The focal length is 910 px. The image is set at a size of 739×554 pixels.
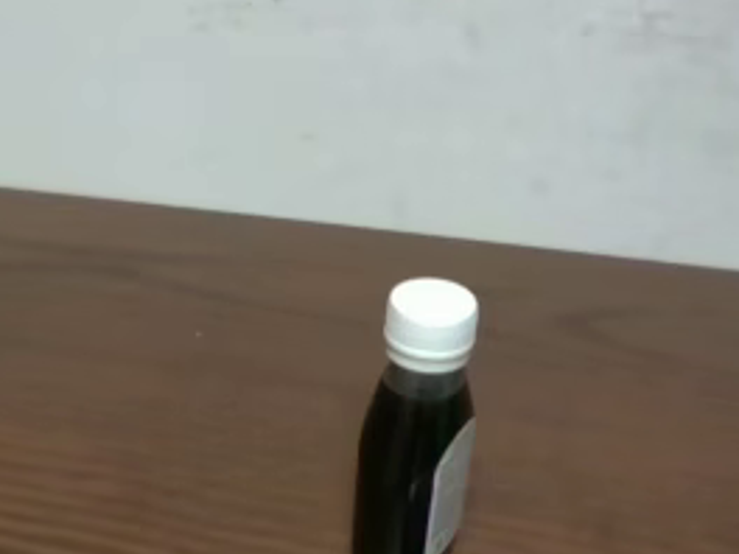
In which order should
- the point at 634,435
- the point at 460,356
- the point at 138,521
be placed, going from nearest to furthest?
the point at 460,356, the point at 138,521, the point at 634,435

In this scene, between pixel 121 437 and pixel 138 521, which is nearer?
pixel 138 521

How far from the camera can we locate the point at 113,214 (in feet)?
2.067

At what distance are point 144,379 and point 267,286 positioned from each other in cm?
11.9

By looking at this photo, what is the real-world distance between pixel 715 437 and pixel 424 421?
197 millimetres

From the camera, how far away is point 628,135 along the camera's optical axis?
583mm

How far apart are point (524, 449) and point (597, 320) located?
0.144 m

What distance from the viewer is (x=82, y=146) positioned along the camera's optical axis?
64.4cm

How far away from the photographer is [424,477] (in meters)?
0.311

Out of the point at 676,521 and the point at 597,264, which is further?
the point at 597,264

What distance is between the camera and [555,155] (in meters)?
0.595

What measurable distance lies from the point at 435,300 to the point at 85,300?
287mm

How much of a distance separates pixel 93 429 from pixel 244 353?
0.096 m

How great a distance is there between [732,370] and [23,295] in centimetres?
39.6

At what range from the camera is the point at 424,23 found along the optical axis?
0.573m

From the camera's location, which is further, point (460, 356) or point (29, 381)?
point (29, 381)

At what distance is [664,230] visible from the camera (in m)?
0.606

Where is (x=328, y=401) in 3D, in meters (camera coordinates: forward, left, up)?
(0.442, 0.020, -0.061)

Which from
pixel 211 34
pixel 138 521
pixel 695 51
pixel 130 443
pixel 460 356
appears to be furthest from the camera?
pixel 211 34

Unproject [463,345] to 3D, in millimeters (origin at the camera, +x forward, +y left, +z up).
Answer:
(298, -30, -23)

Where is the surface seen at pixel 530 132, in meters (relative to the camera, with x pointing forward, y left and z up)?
(0.591, -0.101, 0.090)

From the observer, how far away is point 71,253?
57.1 centimetres

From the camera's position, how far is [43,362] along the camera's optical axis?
45.7 cm
